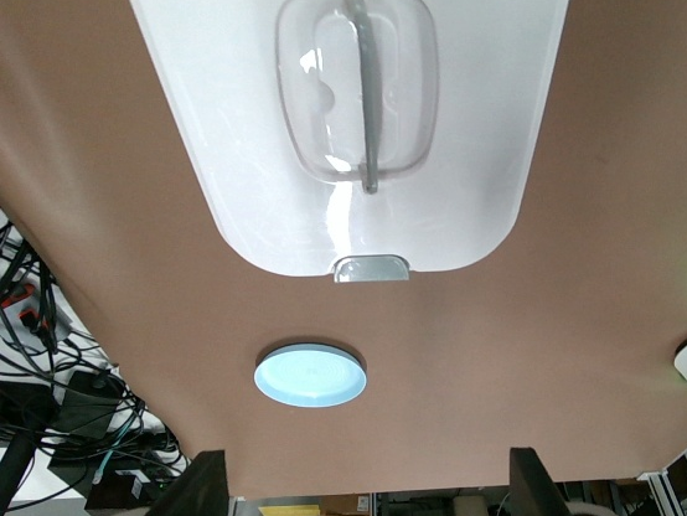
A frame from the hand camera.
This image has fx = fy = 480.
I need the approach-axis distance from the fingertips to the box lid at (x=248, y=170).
0.187 m
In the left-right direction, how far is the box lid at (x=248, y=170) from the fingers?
0.093 m left
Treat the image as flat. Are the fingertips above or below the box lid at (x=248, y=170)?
below
